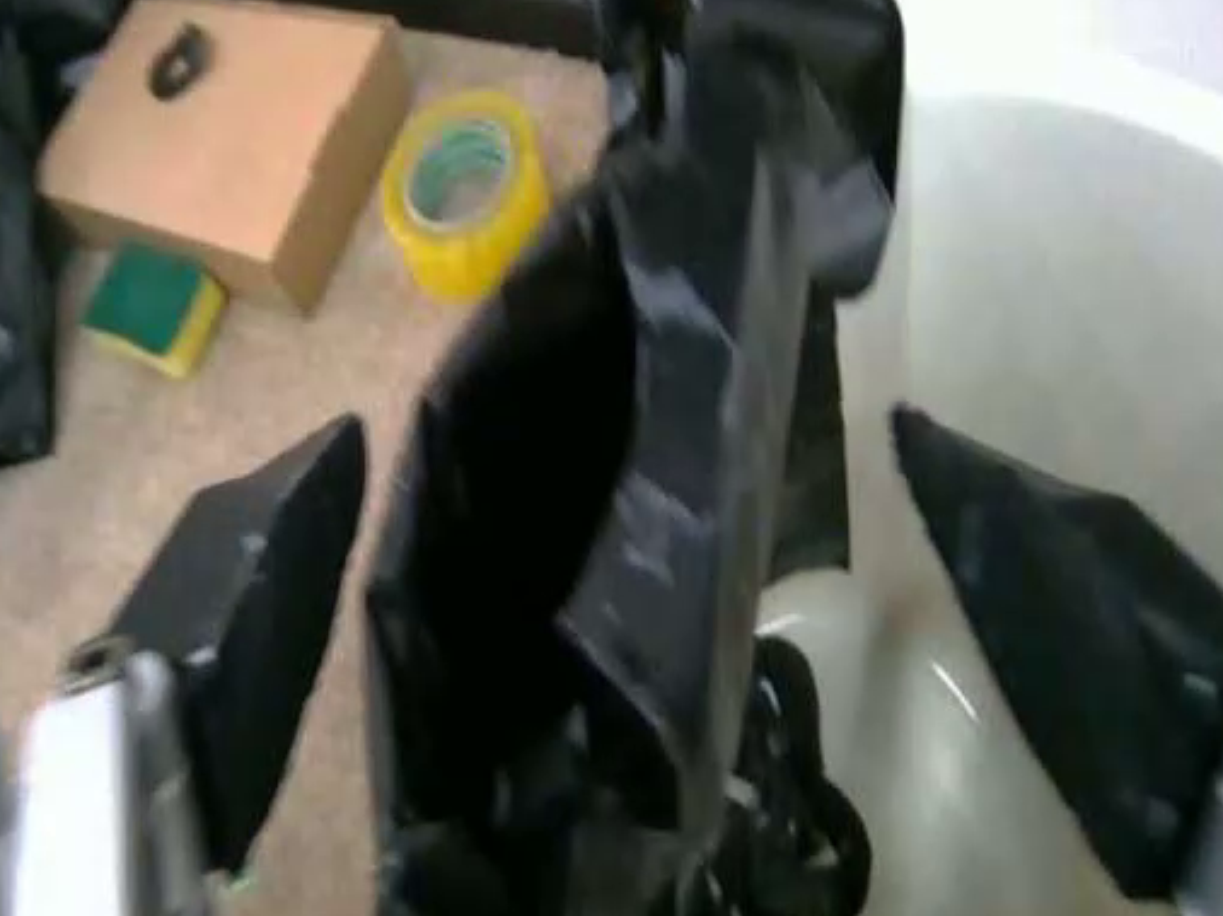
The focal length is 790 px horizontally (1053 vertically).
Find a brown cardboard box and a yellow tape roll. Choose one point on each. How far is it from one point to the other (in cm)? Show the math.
Brown cardboard box: at (250, 172), depth ≈ 60.4 cm
Yellow tape roll: at (465, 143), depth ≈ 58.6 cm
Gap across the image ≈ 16.8 cm
Depth gap = 60.4 - 58.6 = 1.8 cm
Straight-line distance = √(gap across the image² + depth gap²) = √(16.8² + 1.8²) = 16.9 cm
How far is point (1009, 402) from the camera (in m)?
0.273
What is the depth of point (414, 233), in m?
0.565
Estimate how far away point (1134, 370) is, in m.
0.234
